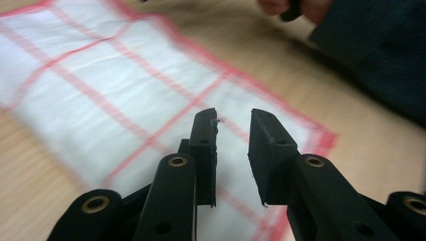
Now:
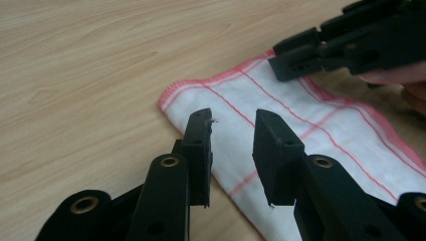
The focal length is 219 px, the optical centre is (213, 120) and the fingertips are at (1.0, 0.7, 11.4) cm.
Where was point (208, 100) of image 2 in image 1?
out of view
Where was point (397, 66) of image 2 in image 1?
out of view
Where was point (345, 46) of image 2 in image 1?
out of view
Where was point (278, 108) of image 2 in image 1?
[70, 32]
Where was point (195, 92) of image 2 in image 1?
out of view
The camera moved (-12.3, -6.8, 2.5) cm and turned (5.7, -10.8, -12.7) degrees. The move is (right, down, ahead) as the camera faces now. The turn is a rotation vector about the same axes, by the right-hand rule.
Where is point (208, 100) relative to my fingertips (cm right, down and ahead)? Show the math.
In image 1: out of view, so can't triangulate
Estimated depth ≈ 16.6 cm
Right of the camera = (x − centre x) × depth ÷ focal length = (208 − 213) × 16.6 ÷ 219 = -0.4 cm
Down from the camera = (y − centre y) × depth ÷ focal length = (100 − 120) × 16.6 ÷ 219 = -1.5 cm
From the fingertips = (right, down, depth) − fingertips = (-0.4, -1.5, 16.6) − (1.0, 0.7, 11.4) = (-1.4, -2.2, 5.2) cm
Would closing now pinch that exact spot? no
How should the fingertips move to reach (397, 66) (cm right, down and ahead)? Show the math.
In image 1: out of view, so can't triangulate
Estimated depth ≈ 13.2 cm
Right of the camera = (x − centre x) × depth ÷ focal length = (397 − 213) × 13.2 ÷ 219 = 11.1 cm
Down from the camera = (y − centre y) × depth ÷ focal length = (66 − 120) × 13.2 ÷ 219 = -3.3 cm
From the fingertips = (right, down, depth) − fingertips = (11.1, -3.3, 13.2) − (1.0, 0.7, 11.4) = (10.1, -4.0, 1.8) cm
Would closing now pinch that exact spot? no
